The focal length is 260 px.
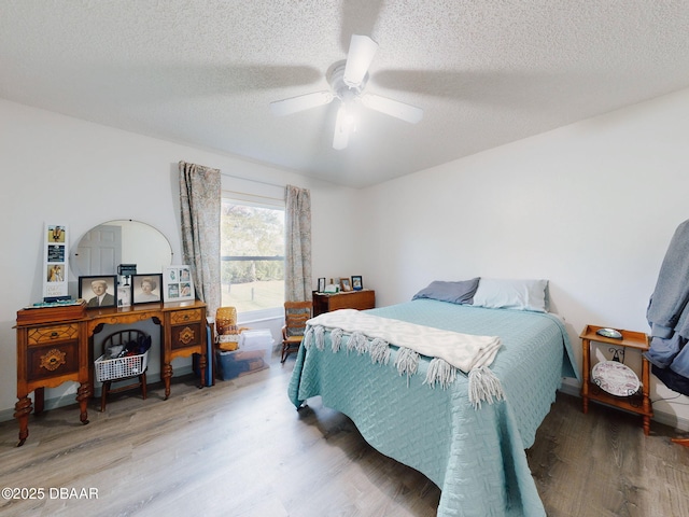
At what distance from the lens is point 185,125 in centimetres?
237

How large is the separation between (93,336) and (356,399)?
7.69 feet

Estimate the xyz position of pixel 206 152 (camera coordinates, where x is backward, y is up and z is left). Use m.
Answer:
(-2.91, 1.20, 1.57)

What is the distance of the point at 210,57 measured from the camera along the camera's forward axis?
5.12ft

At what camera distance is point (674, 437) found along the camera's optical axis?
5.79 ft

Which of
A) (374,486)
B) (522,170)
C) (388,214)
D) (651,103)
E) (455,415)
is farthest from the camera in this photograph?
(388,214)

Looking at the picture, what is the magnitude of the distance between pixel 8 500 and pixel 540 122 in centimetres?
441

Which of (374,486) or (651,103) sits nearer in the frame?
(374,486)

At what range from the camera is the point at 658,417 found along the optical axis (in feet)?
6.37

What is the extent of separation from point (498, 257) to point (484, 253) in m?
0.15

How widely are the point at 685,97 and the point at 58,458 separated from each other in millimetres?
4913

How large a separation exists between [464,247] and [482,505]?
255 centimetres

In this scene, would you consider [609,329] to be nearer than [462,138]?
Yes

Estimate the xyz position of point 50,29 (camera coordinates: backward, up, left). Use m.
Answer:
(-1.37, 1.22, 1.58)

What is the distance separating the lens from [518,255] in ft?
8.87

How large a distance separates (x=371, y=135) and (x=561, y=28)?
4.79 ft

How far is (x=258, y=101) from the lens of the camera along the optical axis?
2002 mm

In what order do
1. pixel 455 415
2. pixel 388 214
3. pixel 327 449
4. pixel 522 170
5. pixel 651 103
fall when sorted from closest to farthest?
pixel 455 415 → pixel 327 449 → pixel 651 103 → pixel 522 170 → pixel 388 214

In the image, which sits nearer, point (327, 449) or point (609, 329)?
point (327, 449)

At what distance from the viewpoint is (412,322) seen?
2066 millimetres

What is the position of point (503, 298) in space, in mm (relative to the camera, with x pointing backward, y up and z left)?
(-2527, -398, -1567)

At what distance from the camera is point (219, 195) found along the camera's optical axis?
293cm

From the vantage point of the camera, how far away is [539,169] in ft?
8.38
